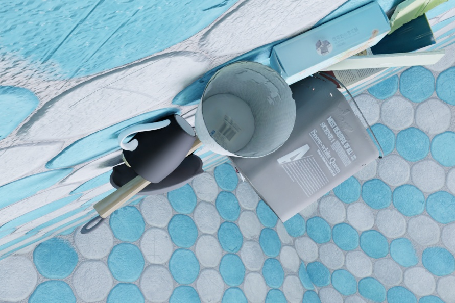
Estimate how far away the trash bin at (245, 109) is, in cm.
71.0
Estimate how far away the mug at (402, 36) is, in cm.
94.1
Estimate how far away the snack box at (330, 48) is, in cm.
69.4
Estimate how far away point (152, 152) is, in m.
0.715
